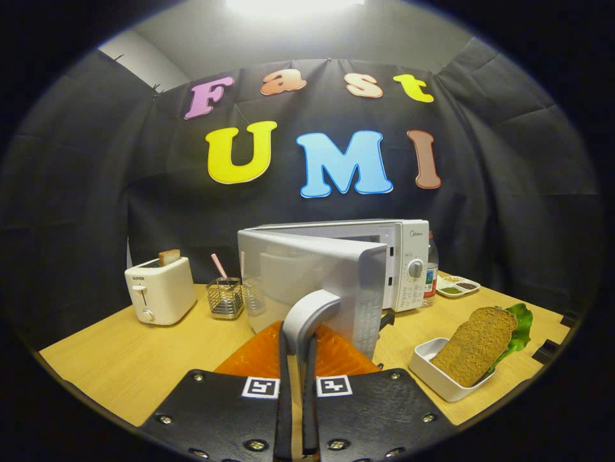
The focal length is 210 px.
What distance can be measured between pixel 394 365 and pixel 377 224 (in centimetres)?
31.6

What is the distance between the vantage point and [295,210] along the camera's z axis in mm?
764

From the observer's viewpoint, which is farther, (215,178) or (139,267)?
(215,178)

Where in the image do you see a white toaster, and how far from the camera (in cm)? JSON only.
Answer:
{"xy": [160, 299], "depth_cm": 37.0}

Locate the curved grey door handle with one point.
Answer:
(312, 311)

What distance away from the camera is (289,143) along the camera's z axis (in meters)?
0.761

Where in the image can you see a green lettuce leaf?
(523, 324)

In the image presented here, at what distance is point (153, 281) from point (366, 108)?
1.055 meters

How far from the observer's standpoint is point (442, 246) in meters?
0.776

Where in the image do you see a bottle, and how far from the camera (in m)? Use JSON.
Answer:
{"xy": [432, 270], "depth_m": 0.440}

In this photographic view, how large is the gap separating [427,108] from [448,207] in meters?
0.602

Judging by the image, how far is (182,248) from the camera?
2.537 ft

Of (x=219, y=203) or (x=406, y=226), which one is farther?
(x=219, y=203)

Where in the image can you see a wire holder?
(225, 299)

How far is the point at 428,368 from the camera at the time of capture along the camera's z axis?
7.29 inches

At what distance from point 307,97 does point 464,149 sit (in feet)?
2.589

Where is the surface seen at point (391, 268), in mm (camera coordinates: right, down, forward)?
(188, 94, 438)

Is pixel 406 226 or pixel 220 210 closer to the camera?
pixel 406 226

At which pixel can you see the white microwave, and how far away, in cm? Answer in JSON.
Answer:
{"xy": [409, 260], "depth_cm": 41.3}

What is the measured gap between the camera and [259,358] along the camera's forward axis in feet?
0.275

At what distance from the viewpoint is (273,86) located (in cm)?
78.4

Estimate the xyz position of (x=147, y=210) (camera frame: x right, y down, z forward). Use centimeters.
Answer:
(-72.7, -11.9, 75.0)

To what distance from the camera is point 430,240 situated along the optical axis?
44.8cm
